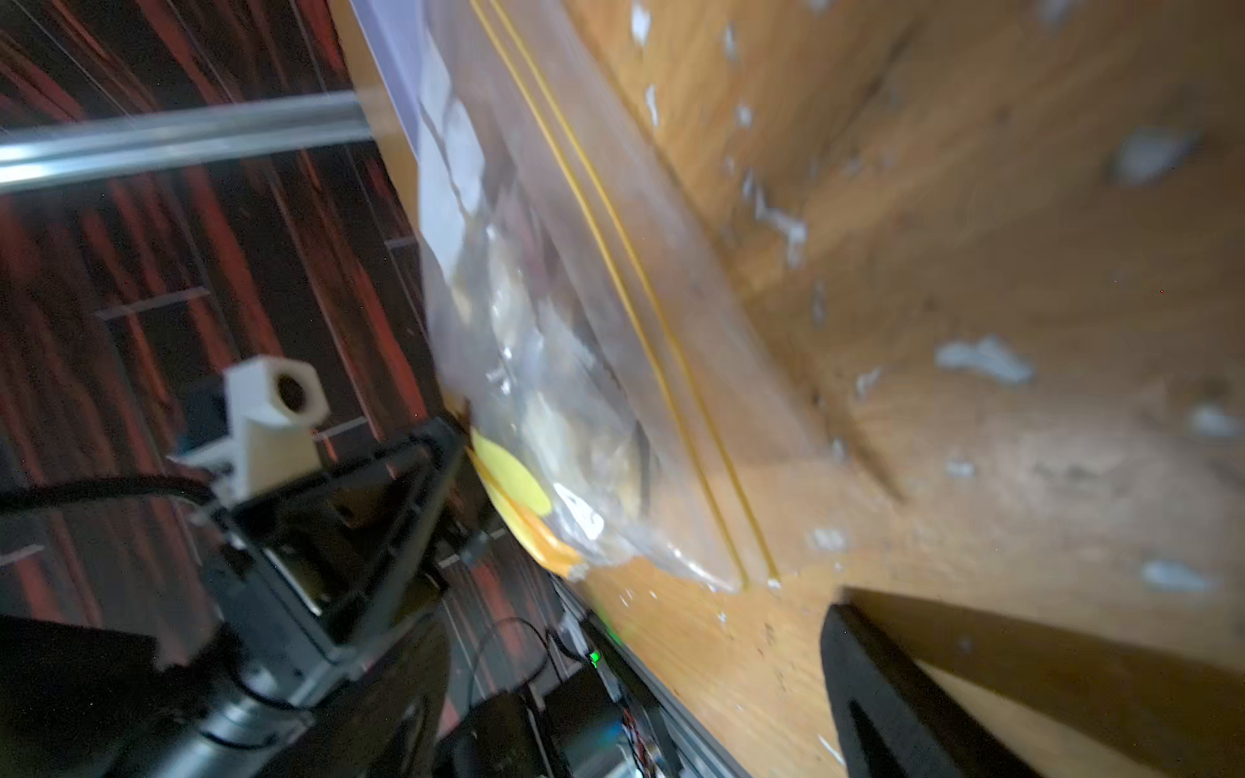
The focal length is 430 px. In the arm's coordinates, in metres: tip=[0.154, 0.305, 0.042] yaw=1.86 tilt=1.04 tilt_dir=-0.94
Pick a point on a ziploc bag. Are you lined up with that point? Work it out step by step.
Ziploc bag: at (650, 447)
Where the gripper would land if it went straight down: (756, 546)
Error right in the picture ≈ -0.033 m
Error up in the picture ≈ 0.010 m
Picture right, in the arm's axes = (cos(yaw), sin(yaw)) = (cos(1.86), sin(1.86)) = (-0.285, 0.958)
Picture up, in the arm's axes = (-sin(yaw), cos(yaw)) = (-0.958, -0.285)
Move = error right · picture right + error up · picture up = -0.033 · (-0.285, 0.958) + 0.010 · (-0.958, -0.285) = (0.000, -0.034) m
New position = tip + move = (0.154, 0.305) + (0.000, -0.034) = (0.154, 0.271) m
Length of the move = √(0.000² + (-0.034)²) = 0.034 m
Lined up (within 0.02 m)? 0.034 ≥ 0.02, so no
